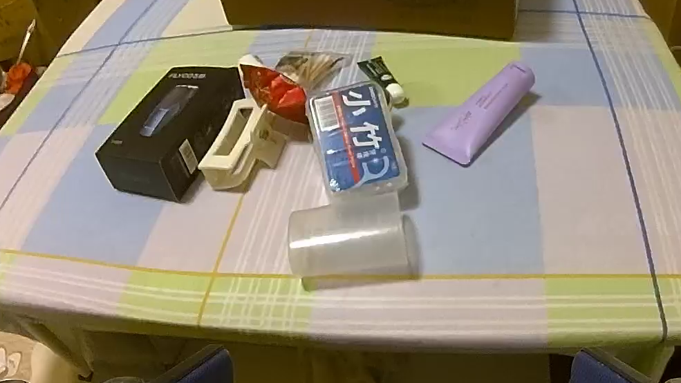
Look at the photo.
**relative to the black shaver box at (173, 135), is the blue label left or right in the picture?**
right

**Across the image, toward the red packet, which way does the purple tube need to go? Left or right?**
left

**At a 0.11m opening, is the blue label too wide for the gripper fingers? Return a boolean.**
False

